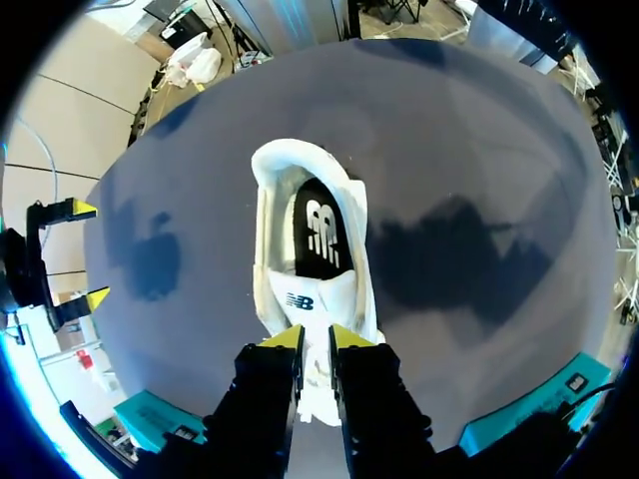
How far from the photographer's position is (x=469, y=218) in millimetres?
193

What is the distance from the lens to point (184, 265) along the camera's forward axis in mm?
270

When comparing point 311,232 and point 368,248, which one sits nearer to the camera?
point 311,232

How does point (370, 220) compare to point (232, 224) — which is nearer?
point (370, 220)

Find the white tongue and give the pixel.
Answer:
(303, 300)

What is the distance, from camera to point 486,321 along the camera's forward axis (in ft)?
0.609

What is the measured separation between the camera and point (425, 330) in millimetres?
204

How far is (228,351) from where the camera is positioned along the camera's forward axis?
256mm

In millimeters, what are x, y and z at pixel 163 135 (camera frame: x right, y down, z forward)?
(-302, -212, 288)

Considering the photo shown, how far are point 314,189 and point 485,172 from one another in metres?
0.211

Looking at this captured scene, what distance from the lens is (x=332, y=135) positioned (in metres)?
0.224

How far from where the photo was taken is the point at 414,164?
8.10 inches

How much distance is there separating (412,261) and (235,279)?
21.1 centimetres

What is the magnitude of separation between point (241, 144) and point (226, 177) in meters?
0.049

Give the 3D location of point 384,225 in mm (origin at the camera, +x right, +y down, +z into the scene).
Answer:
(70, -20, 214)

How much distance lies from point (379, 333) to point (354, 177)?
174mm

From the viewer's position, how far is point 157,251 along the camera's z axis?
0.935ft
